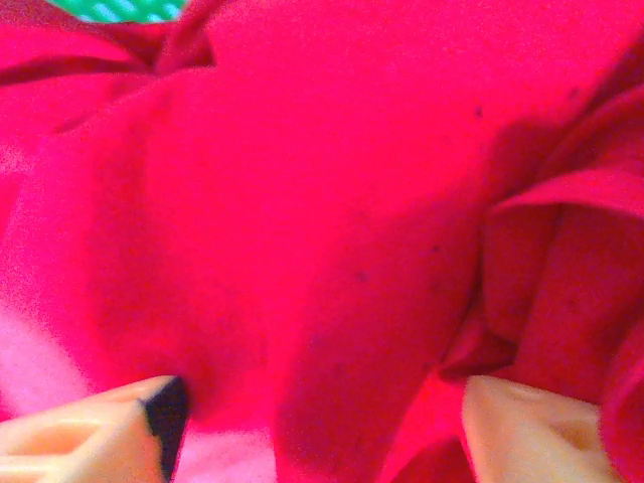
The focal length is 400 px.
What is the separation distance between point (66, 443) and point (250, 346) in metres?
0.037

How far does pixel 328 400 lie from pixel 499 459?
0.035 m

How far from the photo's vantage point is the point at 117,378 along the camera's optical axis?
0.291ft

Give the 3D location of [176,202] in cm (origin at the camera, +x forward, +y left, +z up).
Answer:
(8.4, 3.1, 0.9)

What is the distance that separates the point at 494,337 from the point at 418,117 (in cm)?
4.8

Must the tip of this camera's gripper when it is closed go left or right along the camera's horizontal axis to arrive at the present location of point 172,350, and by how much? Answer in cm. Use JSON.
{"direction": "left", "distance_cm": 3.4}

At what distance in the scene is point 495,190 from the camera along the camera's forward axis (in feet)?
0.249

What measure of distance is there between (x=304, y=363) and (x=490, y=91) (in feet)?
0.208

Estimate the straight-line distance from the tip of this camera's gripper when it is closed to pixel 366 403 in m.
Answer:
0.011

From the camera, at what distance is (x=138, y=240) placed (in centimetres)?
8.6

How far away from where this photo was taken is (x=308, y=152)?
0.075 m

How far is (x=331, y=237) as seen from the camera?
76 mm

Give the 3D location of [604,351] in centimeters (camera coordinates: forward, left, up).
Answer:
(6.5, -4.7, -1.8)

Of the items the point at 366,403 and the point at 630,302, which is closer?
the point at 630,302

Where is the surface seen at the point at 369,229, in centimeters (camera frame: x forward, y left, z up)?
(7.5, -0.9, 0.3)

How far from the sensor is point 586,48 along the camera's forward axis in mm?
68

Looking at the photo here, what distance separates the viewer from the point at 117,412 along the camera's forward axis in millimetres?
73

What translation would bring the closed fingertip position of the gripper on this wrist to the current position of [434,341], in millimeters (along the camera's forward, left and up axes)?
(-7, -24, 14)

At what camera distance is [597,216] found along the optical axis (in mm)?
62

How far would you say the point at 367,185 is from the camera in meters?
0.074

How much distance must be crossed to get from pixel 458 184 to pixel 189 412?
8.0 centimetres

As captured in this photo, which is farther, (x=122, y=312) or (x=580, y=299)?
(x=122, y=312)

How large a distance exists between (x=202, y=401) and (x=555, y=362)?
0.074m
